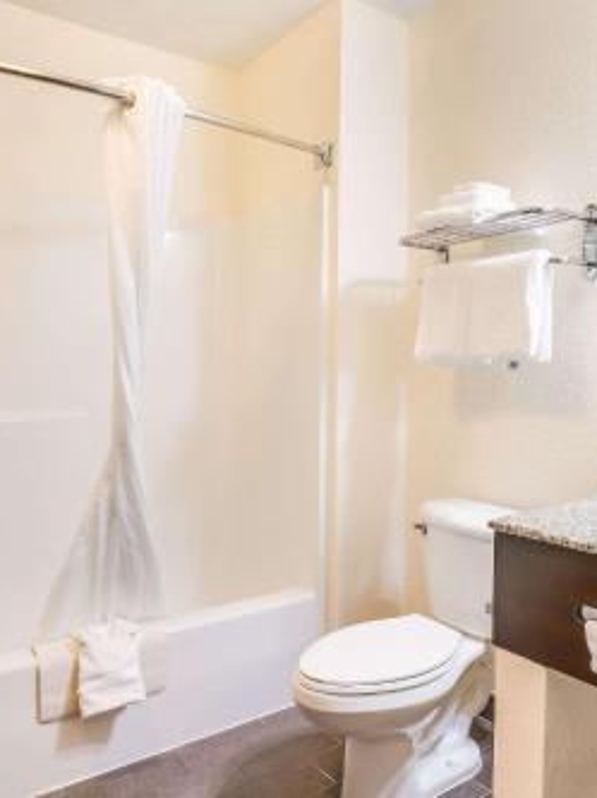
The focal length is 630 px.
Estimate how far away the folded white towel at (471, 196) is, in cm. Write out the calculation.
Edges: (440, 197), (511, 197)
Physical span ≈ 19.6 cm
Span in the image = 511 − 440 = 71 px
Depth = focal length × physical span / span in the image = 630 × 19.6 / 71 = 173.9 cm
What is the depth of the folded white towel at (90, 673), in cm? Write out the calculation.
Edges: (36, 673), (164, 673)
Physical span ≈ 32.9 cm
Span in the image = 164 − 36 = 128 px
Depth = focal length × physical span / span in the image = 630 × 32.9 / 128 = 161.9 cm
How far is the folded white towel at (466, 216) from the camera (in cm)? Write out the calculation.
Edges: (417, 220), (514, 206)
Physical span ≈ 27.1 cm
Span in the image = √((514 − 417)² + (220 − 206)²) = 98 px
Depth = focal length × physical span / span in the image = 630 × 27.1 / 98 = 174.2 cm
